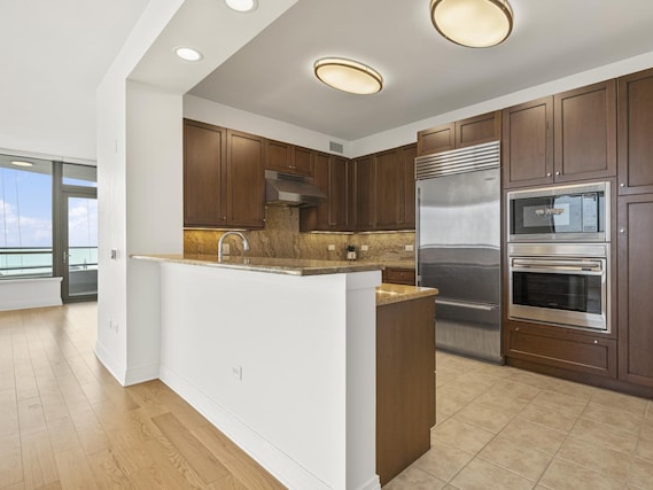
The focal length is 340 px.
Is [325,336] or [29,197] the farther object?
[29,197]

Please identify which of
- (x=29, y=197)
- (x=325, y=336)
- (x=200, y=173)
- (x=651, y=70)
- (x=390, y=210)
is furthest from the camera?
(x=29, y=197)

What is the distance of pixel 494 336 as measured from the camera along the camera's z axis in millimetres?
3331

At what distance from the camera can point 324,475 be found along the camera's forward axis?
1.46 meters

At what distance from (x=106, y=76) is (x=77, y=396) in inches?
113

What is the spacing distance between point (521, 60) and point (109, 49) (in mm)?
3584

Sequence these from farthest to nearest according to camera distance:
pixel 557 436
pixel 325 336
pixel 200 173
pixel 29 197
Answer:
pixel 29 197
pixel 200 173
pixel 557 436
pixel 325 336

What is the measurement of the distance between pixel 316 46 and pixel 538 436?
10.6ft

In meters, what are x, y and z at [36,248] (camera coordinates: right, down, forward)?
(-5.52, 0.06, 6.62)

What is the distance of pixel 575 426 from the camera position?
7.13ft

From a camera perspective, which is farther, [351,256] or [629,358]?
[351,256]

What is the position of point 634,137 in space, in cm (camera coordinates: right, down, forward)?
(243, -85, 262)

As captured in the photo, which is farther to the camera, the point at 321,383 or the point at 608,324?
the point at 608,324

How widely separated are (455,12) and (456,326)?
2.84 metres

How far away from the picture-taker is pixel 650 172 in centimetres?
254

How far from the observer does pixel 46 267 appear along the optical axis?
6.72 metres

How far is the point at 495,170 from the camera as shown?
10.9 feet

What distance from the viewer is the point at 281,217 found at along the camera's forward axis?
4.77 meters

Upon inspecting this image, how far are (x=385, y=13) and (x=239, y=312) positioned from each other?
2.28 m

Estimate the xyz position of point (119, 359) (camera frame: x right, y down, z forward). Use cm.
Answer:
(-179, 99, 299)

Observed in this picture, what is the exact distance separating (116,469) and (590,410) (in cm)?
304

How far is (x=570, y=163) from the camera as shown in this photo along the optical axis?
9.56 feet

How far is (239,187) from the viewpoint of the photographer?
3.95m
